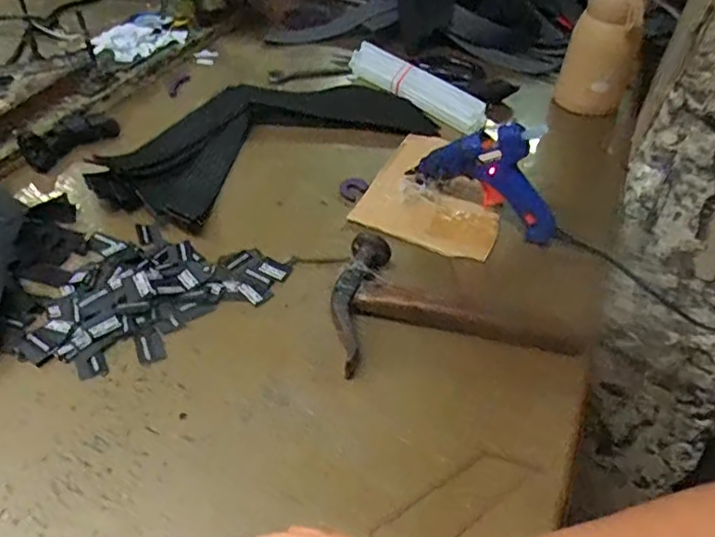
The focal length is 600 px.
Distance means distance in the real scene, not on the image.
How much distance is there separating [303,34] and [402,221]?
1.443 feet

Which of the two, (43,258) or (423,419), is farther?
(43,258)

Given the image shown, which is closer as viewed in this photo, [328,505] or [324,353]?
[328,505]

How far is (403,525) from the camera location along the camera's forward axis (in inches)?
13.84

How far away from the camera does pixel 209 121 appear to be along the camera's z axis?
617mm

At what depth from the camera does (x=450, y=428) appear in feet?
1.297

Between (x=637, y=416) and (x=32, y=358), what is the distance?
2.168 feet

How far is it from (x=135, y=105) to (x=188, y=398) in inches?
15.66

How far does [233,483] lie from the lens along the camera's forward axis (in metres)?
0.361

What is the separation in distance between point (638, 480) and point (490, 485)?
548mm

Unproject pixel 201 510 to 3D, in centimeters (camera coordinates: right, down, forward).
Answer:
(-9.0, 14.0, 34.8)

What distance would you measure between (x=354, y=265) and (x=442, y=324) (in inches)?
3.22

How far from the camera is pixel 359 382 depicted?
41.7cm

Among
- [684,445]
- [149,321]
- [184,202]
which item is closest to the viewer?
[149,321]

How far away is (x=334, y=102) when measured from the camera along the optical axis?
25.97 inches

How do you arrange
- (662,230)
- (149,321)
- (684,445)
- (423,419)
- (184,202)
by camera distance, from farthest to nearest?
(684,445) > (662,230) > (184,202) > (149,321) > (423,419)

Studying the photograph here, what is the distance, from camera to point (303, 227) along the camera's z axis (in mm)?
535

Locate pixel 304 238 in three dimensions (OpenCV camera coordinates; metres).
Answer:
(-0.046, -0.026, 0.522)

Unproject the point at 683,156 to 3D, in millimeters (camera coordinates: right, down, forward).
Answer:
(293, -101, 539)

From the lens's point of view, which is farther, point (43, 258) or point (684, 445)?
point (684, 445)

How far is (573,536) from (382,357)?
0.168 meters

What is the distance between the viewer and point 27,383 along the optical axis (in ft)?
1.316

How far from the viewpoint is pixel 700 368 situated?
2.129 ft
